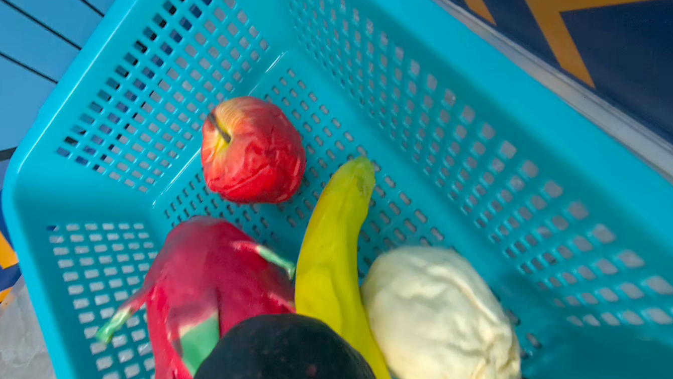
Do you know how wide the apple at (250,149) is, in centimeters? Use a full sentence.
The width across the apple at (250,149) works out to 7.0 centimeters.
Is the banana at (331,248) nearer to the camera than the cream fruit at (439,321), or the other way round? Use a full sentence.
In the depth comparison of the cream fruit at (439,321) and the banana at (331,248), the closer one is the cream fruit.
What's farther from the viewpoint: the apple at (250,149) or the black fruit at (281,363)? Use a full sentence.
Of the pair the apple at (250,149) and the black fruit at (281,363), the one farther out is the apple.
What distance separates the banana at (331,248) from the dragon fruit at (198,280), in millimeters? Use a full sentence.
A string stretched from the banana at (331,248) to the dragon fruit at (198,280) would measure 73 millimeters.
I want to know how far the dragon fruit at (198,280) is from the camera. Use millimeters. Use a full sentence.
The dragon fruit at (198,280) is at a depth of 181 millimeters.
